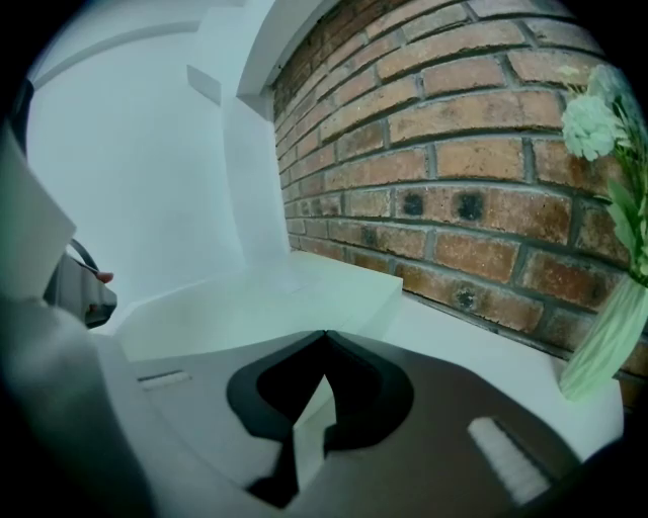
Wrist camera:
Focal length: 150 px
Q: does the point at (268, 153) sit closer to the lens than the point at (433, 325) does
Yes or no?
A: no
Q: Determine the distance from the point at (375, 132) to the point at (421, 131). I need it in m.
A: 0.081 m
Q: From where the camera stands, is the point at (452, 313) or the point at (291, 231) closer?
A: the point at (452, 313)
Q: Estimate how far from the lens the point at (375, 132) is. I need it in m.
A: 0.204 m
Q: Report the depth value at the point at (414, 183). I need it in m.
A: 0.186 m
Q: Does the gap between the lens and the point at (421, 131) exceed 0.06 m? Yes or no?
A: yes
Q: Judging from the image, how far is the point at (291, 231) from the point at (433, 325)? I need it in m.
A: 0.539 m
